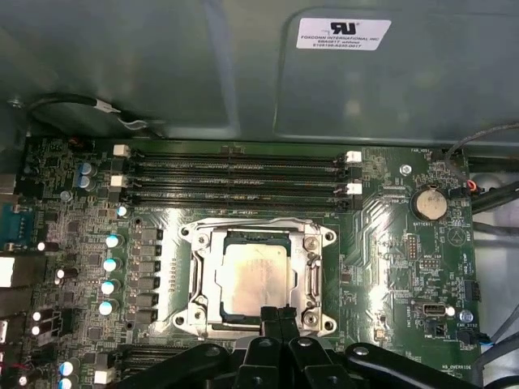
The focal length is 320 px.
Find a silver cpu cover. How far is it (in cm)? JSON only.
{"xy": [240, 275], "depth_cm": 19.8}
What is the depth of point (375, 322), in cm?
20.2
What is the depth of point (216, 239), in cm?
20.3
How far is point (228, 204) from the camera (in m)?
0.211
